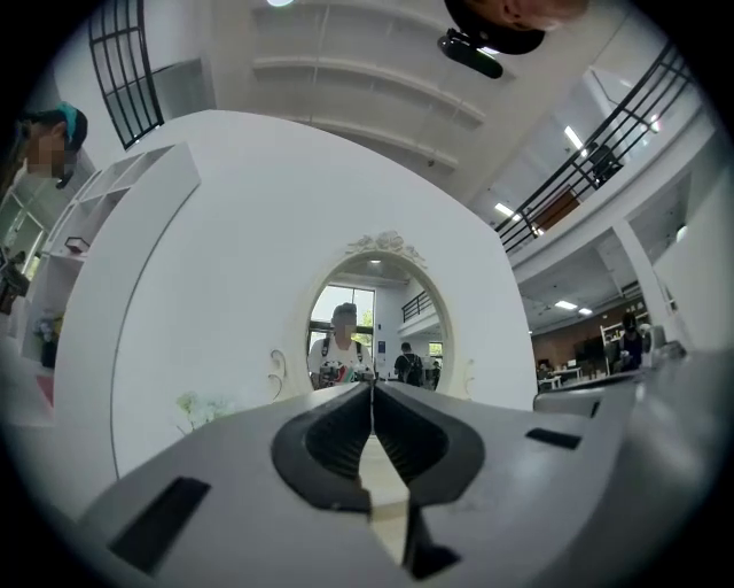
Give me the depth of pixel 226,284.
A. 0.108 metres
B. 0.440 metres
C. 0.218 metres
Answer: B. 0.440 metres
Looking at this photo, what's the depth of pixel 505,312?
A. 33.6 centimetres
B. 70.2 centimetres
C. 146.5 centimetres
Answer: B. 70.2 centimetres
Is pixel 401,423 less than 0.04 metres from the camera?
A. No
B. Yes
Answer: A. No
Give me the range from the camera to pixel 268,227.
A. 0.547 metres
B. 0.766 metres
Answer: A. 0.547 metres
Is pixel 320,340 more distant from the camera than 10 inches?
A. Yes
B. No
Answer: A. Yes
